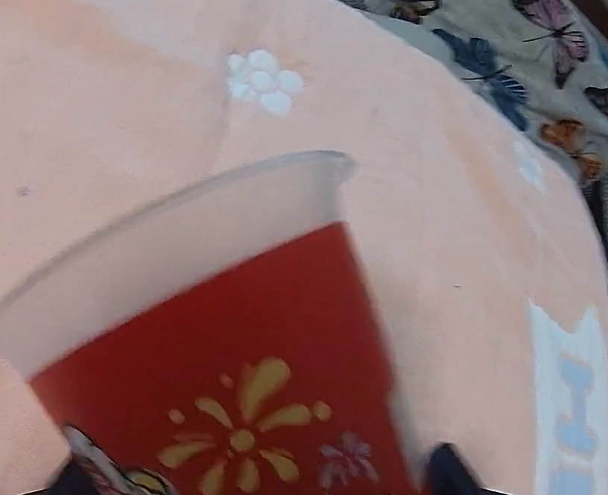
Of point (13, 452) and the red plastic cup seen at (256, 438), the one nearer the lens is the red plastic cup seen at (256, 438).
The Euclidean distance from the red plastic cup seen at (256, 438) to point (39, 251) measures 103 mm.
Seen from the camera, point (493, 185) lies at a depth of 265 mm.
